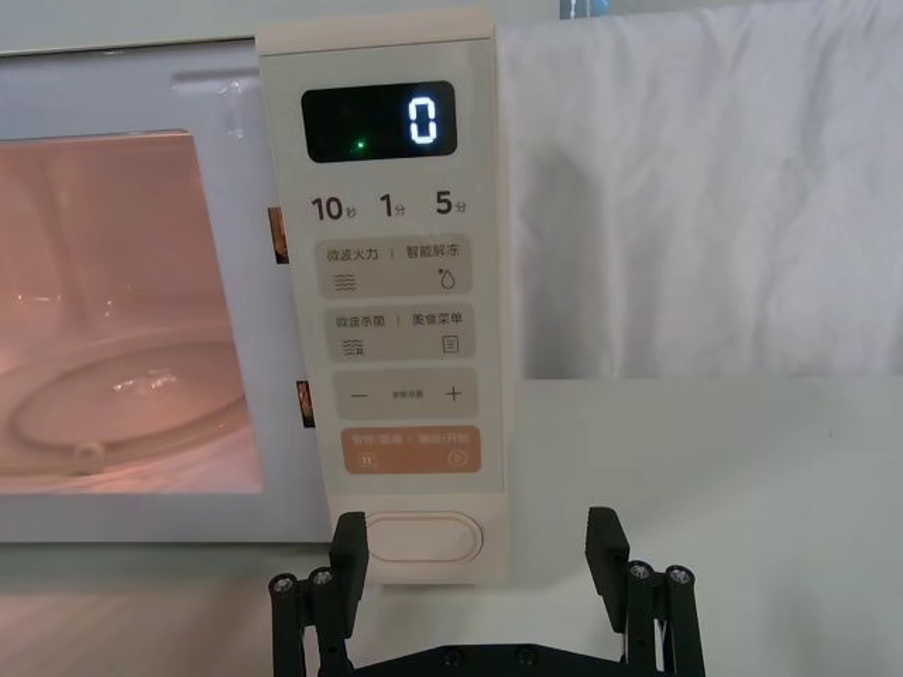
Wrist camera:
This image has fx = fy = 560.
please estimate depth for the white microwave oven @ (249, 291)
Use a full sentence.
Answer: From the viewpoint of this photo, the white microwave oven @ (249, 291) is 216 mm away.
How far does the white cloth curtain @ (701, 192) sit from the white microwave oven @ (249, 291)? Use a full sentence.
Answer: Measured in 3D, the distance from the white microwave oven @ (249, 291) to the white cloth curtain @ (701, 192) is 444 mm.
